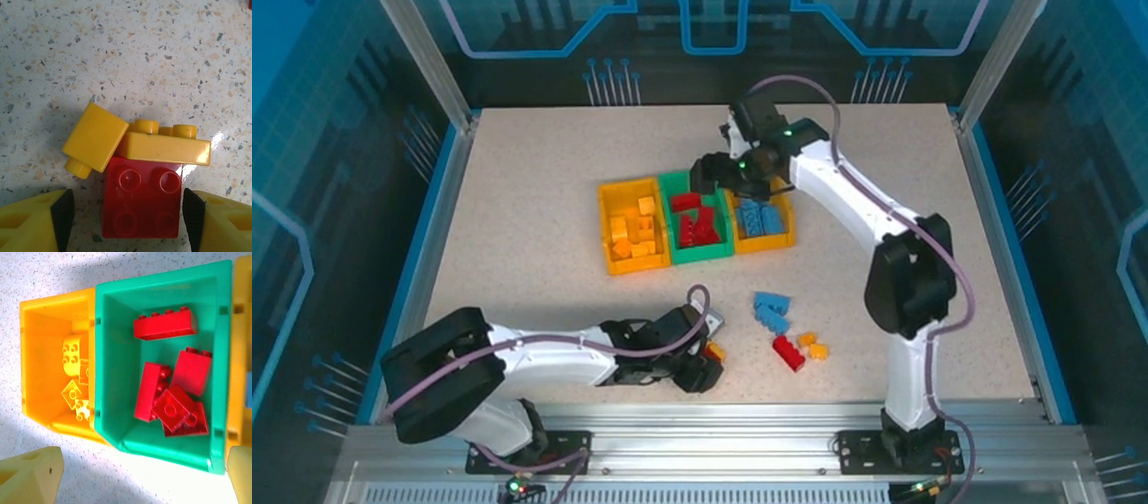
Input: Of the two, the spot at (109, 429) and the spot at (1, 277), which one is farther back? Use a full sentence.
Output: Of the spot at (109, 429) and the spot at (1, 277), the one farther from the camera is the spot at (1, 277).
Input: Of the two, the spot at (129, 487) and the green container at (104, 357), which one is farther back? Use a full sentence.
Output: Of the spot at (129, 487) and the green container at (104, 357), the one farther from the camera is the spot at (129, 487).
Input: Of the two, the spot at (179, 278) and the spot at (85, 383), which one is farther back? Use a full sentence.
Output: Of the spot at (179, 278) and the spot at (85, 383), the one farther from the camera is the spot at (85, 383).
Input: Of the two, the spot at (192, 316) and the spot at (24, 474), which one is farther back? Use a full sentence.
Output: Of the spot at (192, 316) and the spot at (24, 474), the one farther from the camera is the spot at (192, 316).
